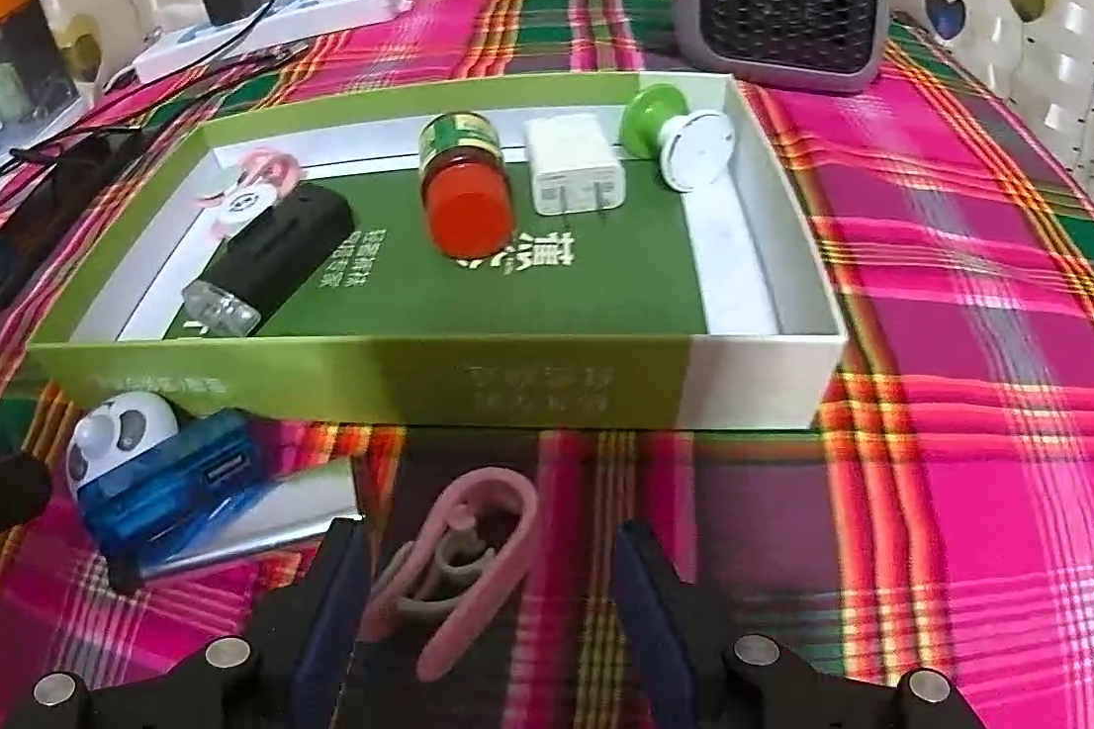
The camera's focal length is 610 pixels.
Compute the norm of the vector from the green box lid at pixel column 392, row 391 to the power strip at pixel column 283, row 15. Approximately 418 millimetres
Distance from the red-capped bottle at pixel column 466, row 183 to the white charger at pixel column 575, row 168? Approximately 41 millimetres
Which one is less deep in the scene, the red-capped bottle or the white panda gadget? The white panda gadget
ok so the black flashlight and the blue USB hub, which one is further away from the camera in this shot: The black flashlight
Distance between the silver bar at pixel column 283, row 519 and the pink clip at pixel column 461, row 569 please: Approximately 48 millimetres
